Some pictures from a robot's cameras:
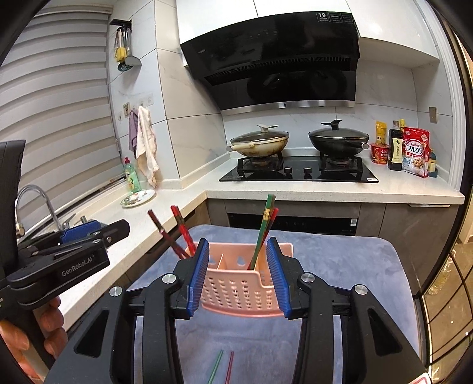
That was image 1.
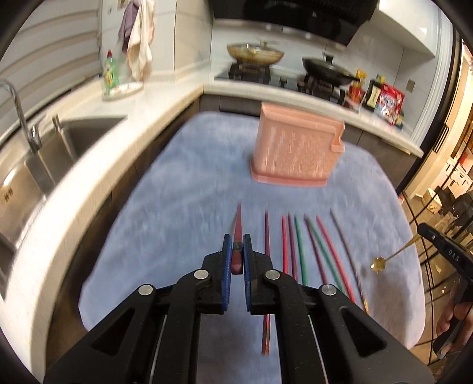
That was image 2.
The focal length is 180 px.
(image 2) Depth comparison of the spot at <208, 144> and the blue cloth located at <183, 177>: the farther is the spot at <208, 144>.
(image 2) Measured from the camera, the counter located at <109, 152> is 0.306 m away.
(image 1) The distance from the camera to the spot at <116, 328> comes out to 0.045 m.
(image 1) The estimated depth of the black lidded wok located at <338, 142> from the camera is 0.678 m.
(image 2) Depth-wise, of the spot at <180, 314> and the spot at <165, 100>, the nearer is the spot at <180, 314>.
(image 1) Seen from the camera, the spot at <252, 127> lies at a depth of 1.201 m.
